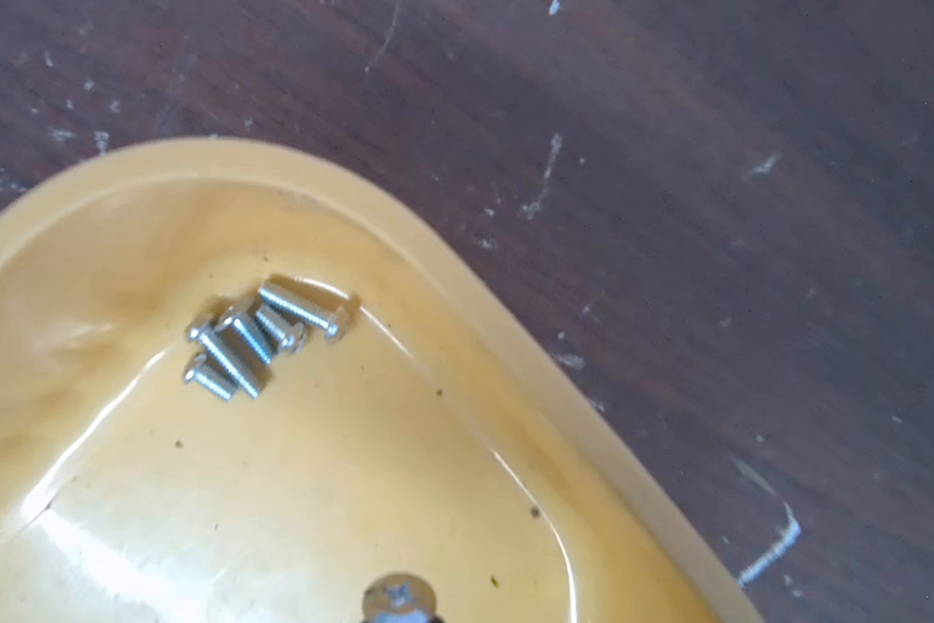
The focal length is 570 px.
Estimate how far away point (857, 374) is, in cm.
15.4
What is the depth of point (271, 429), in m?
0.151
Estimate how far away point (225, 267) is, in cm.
14.4
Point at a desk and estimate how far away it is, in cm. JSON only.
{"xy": [720, 56], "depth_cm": 14.7}
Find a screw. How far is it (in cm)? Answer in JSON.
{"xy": [399, 603], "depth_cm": 9.3}
